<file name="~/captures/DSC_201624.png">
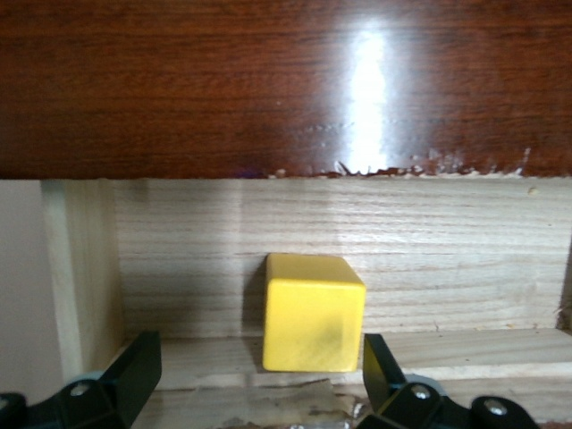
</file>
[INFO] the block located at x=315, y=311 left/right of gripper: right
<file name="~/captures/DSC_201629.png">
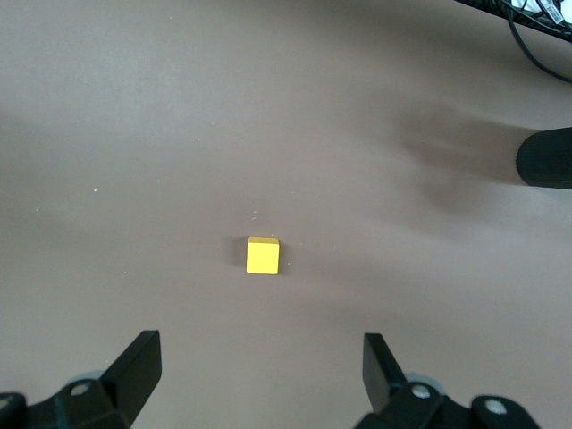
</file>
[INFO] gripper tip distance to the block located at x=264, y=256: 38.5 cm
